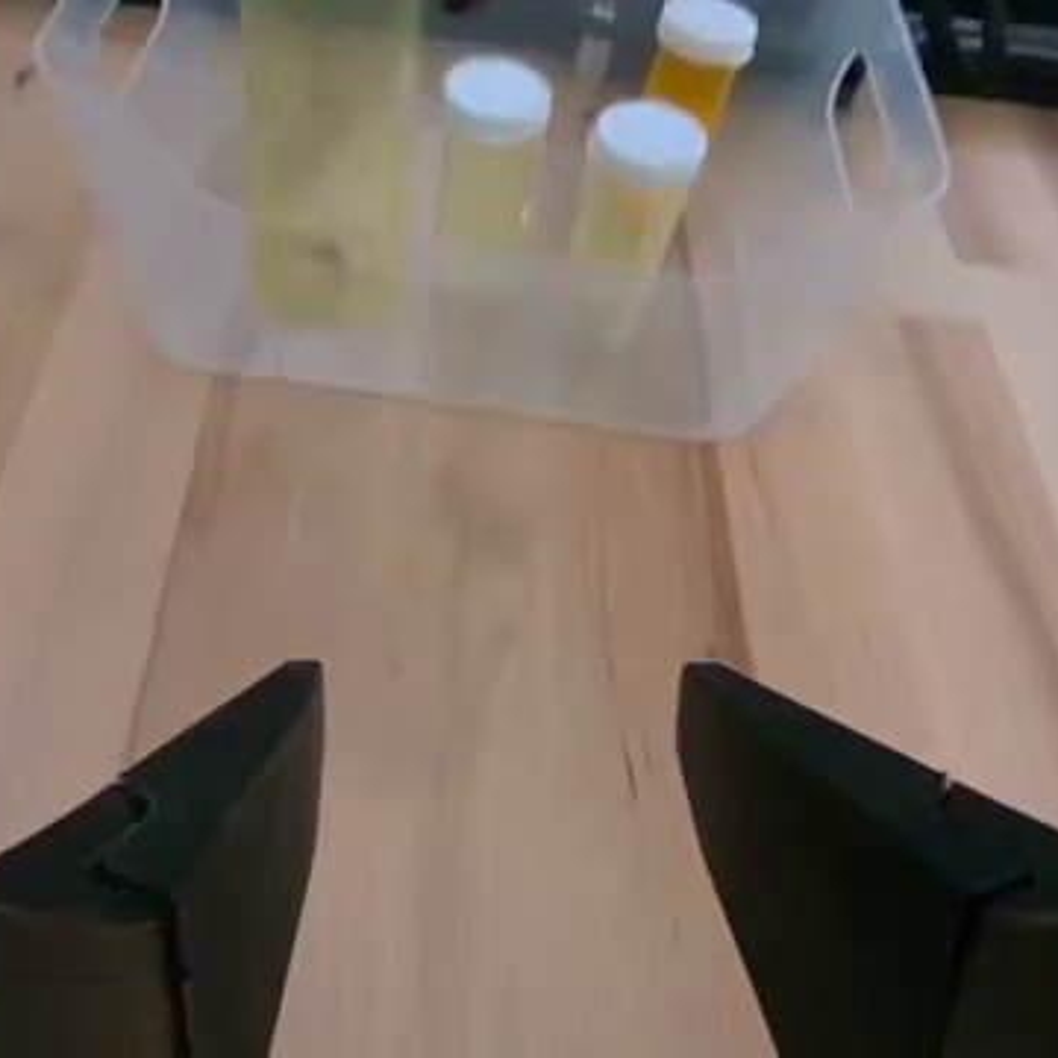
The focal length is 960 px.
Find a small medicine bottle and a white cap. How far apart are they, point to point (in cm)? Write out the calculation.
Small medicine bottle: at (648, 142), depth: about 22.3 cm
White cap: at (498, 98), depth: about 22.9 cm
Gap in the image plane: about 3.7 cm
Depth gap = 22.9 - 22.3 = 0.6 cm
Distance = sqrt(gap in the image plane^2 + depth gap^2) = sqrt(3.7^2 + 0.6^2) = 3.7 cm
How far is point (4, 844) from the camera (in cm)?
18.6
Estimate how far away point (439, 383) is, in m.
0.253
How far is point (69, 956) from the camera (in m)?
0.046
